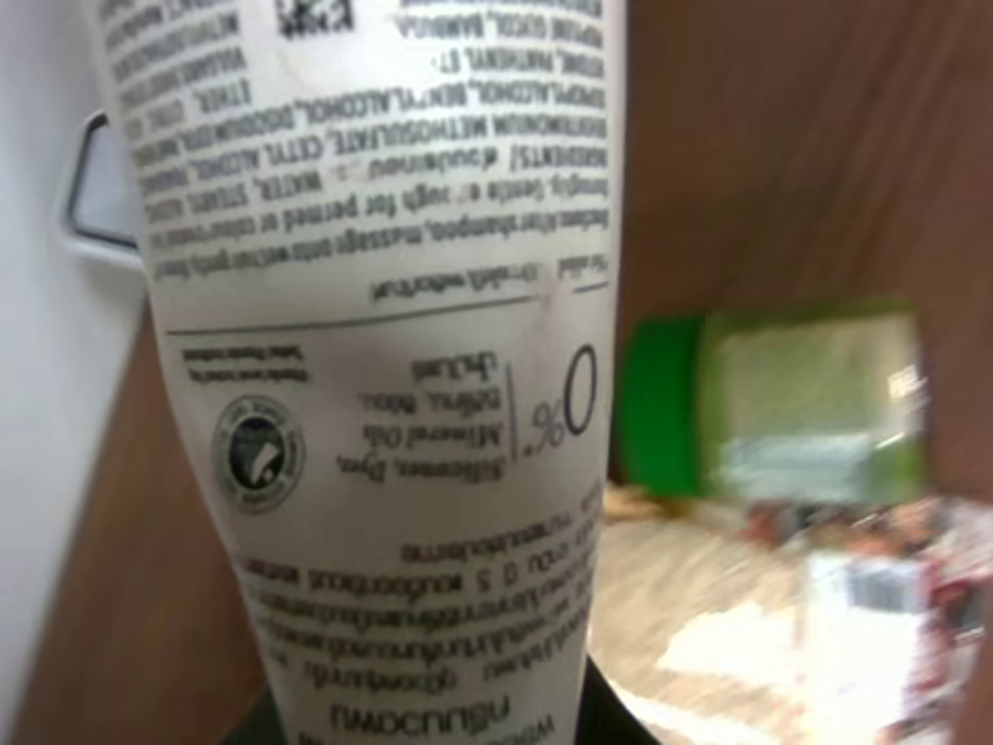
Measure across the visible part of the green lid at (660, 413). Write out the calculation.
True size ≈ 6.1 cm
Edges: (660, 495), (662, 321)
Apparent size = sqrt((662 - 660)^2 + (495 - 321)^2) = 174 px
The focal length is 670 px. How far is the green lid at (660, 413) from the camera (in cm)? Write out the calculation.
Depth = focal length * true size / apparent size = 670 * 6.1 / 174 = 23.5 cm
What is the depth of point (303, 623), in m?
0.06
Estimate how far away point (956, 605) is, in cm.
21.9
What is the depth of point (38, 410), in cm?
45.5
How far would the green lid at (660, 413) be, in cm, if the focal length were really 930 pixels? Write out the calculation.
Depth = focal length * true size / apparent size = 930 * 6.1 / 174 = 32.6 cm
